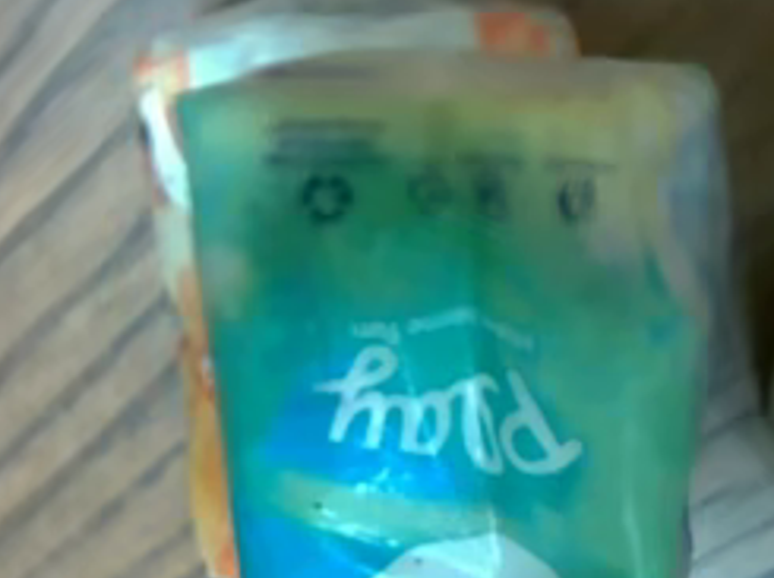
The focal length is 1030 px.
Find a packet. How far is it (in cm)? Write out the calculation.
Pixel: (465, 225)
Opposite edges: (219, 384), (699, 405)
Span in the image = √((699 - 219)² + (405 - 384)²) = 480 px
Actual span ≈ 4.7 cm
Depth = focal length × actual span / span in the image = 1030 × 4.7 / 480 = 10.1 cm
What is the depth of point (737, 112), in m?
0.141
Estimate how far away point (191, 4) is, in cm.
13.7
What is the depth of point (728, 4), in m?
0.136
